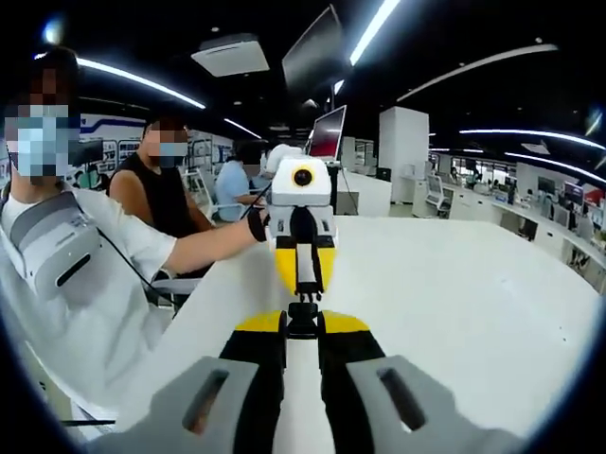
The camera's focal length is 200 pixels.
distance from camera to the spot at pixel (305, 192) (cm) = 25
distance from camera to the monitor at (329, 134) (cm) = 81
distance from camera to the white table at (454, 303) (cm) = 23
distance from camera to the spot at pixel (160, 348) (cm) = 15
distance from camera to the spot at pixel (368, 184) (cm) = 207
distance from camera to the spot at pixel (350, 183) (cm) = 208
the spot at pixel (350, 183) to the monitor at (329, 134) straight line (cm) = 134
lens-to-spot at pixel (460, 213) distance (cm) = 223
